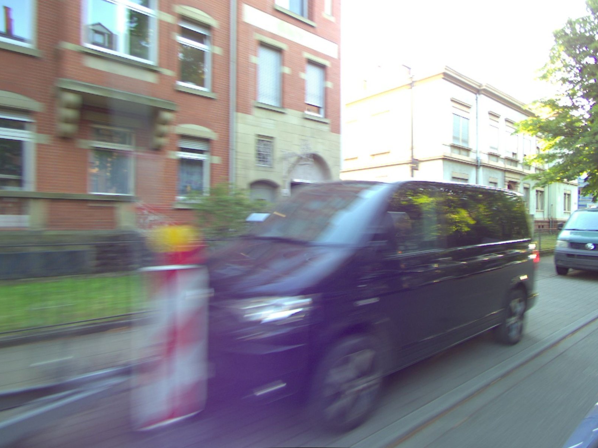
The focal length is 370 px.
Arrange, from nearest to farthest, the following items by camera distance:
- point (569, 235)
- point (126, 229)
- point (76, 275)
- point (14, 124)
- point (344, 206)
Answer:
1. point (344, 206)
2. point (76, 275)
3. point (126, 229)
4. point (569, 235)
5. point (14, 124)

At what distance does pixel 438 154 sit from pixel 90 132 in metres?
17.5

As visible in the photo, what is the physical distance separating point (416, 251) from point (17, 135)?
10.4 meters

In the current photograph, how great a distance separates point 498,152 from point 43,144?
25.3 meters

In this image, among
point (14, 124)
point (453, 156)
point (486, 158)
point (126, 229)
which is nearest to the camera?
point (126, 229)

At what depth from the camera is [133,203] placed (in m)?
9.49

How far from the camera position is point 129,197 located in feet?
30.6

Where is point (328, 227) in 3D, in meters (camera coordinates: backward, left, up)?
(-3.06, -0.25, -0.03)

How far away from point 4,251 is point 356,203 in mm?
7969

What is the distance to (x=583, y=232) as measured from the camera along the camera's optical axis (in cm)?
982

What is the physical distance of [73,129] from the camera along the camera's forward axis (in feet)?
32.5

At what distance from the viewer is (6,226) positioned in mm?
8013

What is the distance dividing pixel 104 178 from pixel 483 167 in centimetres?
2167

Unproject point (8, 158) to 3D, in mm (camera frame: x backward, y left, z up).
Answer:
(-13439, 10279, 2240)

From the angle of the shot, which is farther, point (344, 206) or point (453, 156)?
point (453, 156)

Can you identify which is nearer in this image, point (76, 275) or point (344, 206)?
point (344, 206)

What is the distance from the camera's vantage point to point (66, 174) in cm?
984

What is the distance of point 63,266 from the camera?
8519mm

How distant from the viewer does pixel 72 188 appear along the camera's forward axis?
994cm

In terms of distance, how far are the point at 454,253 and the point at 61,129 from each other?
32.4ft

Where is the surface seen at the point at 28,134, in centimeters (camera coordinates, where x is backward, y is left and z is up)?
(-956, 681, 219)

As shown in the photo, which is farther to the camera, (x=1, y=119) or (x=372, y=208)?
(x=1, y=119)

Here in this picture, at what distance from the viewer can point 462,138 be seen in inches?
880
